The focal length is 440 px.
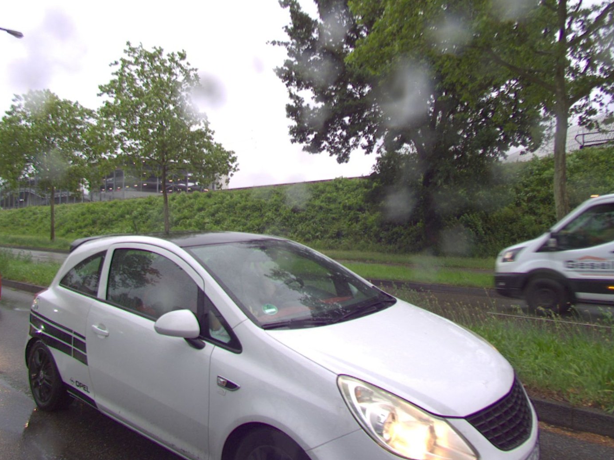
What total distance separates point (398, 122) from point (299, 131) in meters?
6.27

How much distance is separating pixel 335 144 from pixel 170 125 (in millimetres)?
10137

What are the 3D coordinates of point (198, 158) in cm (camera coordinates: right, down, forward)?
(-543, -349, 2168)

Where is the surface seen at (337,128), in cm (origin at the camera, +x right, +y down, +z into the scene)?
(177, -578, 2573)

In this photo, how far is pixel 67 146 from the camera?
30899mm

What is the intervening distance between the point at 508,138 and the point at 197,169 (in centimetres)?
1594

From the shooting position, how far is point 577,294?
7874mm

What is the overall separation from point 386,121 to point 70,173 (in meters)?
21.9

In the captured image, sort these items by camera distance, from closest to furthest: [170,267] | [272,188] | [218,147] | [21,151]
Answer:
[170,267] → [218,147] → [21,151] → [272,188]

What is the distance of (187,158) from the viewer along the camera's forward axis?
22692 millimetres

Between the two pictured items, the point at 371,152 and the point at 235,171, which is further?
the point at 235,171

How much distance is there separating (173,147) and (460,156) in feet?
51.3

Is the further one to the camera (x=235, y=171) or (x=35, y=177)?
(x=35, y=177)

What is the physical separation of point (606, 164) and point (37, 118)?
1464 inches

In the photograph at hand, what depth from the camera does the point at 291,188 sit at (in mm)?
41835

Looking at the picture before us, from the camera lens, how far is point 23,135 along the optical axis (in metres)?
30.6

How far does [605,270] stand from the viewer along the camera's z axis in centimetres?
766

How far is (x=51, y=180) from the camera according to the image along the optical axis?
3208 cm

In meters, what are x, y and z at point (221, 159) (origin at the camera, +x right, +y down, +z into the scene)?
(-4.65, -3.69, 23.58)

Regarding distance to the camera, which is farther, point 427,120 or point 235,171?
point 235,171

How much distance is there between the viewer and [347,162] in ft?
78.7

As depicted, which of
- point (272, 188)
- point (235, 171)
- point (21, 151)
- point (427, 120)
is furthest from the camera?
point (272, 188)

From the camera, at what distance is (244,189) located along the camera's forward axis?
49.4 metres
